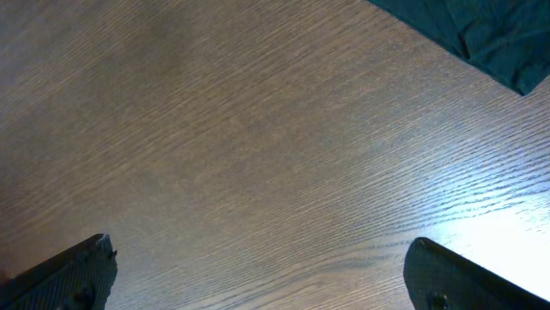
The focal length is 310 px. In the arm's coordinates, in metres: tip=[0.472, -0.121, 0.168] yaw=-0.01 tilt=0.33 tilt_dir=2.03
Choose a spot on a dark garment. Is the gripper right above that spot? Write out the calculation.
Dark garment: at (489, 10)
Going straight down, the gripper lands at: (292, 150)
Gap right in the image ≈ 0.141 m
Gap up in the image ≈ 0.109 m
Image right, in the arm's axes = (cos(yaw), sin(yaw)) = (cos(-0.01), sin(-0.01)) = (1.000, -0.010)
Image up, in the arm's axes = (-sin(yaw), cos(yaw)) = (0.010, 1.000)
Move = gap right × image right + gap up × image up = 0.141 × (1.000, -0.010) + 0.109 × (0.010, 1.000) = (0.142, 0.108) m
Target = tip + move = (0.472, -0.121) + (0.142, 0.108) = (0.614, -0.013) m
Distance to move = √(0.142² + 0.108²) = 0.178 m
Lined up (within 0.02 m)? 0.178 ≥ 0.02, so no
